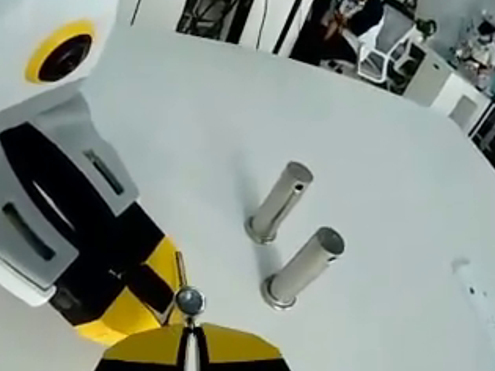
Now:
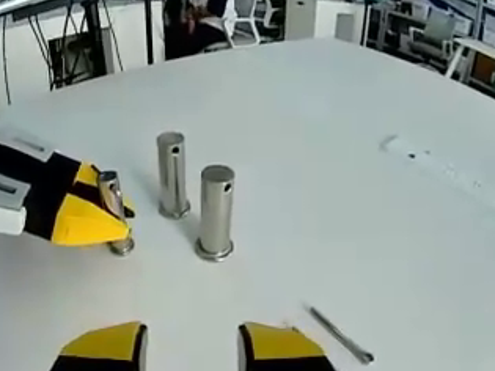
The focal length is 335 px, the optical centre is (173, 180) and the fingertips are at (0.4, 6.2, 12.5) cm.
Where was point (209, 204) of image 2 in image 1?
[305, 259]
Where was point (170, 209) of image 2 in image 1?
[256, 230]
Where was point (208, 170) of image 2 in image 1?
[323, 231]
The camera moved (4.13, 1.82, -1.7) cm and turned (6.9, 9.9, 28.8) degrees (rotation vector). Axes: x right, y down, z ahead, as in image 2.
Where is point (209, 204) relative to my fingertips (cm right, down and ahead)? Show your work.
In image 1: (305, 259)
Lens distortion: too large to triangulate
Estimated depth ~ 20.0 cm
Right of the camera = (x - centre x) * depth / focal length = (209 - 173) * 20.0 / 335 = 2.1 cm
Down from the camera = (y - centre y) * depth / focal length = (204 - 180) * 20.0 / 335 = 1.4 cm
From the fingertips = (right, down, depth) - fingertips = (2.1, 1.4, 20.0) - (0.4, 6.2, 12.5) = (1.7, -4.8, 7.5) cm
Is that point where the fingertips would close? no
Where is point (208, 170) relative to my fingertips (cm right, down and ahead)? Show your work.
In image 1: (323, 231)
Lens distortion: too large to triangulate
Estimated depth ~ 19.8 cm
Right of the camera = (x - centre x) * depth / focal length = (208 - 173) * 19.8 / 335 = 2.1 cm
Down from the camera = (y - centre y) * depth / focal length = (170 - 180) * 19.8 / 335 = -0.6 cm
From the fingertips = (right, down, depth) - fingertips = (2.1, -0.6, 19.8) - (0.4, 6.2, 12.5) = (1.7, -6.8, 7.3) cm
Is that point where the fingertips would close? no
